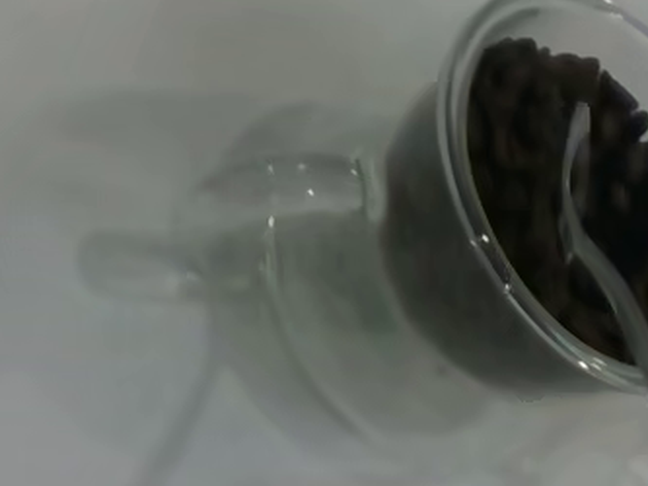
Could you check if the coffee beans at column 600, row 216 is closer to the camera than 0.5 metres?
yep

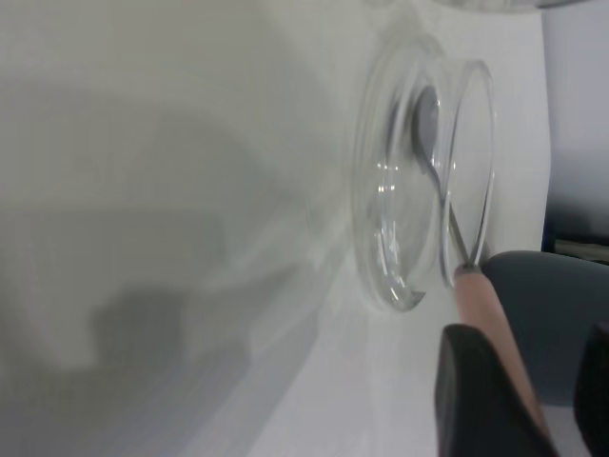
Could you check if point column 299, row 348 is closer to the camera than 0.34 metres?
yep

